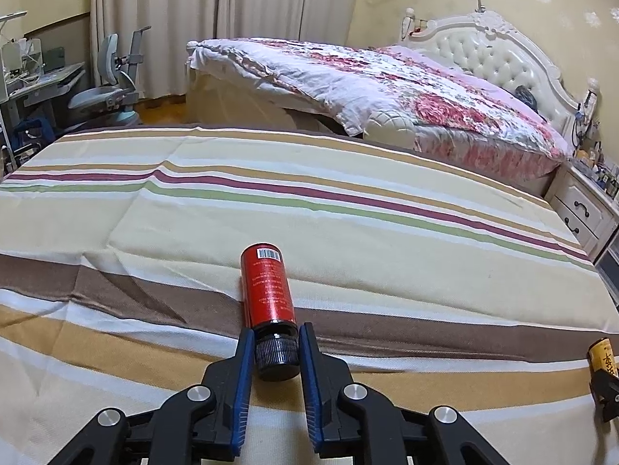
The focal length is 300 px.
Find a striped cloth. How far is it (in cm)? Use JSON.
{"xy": [87, 290], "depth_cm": 15.4}
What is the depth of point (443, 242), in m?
0.215
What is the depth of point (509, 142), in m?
0.696
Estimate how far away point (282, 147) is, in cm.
30.5
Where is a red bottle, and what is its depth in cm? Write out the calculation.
Position in the image: (270, 317)
Edge pixels: (245, 316), (293, 307)
Span in pixels = √((293 - 245)² + (316 - 307)²) = 49 px
Actual span ≈ 2.2 cm
Distance = focal length × actual span / span in pixels = 300 × 2.2 / 49 = 13.5 cm
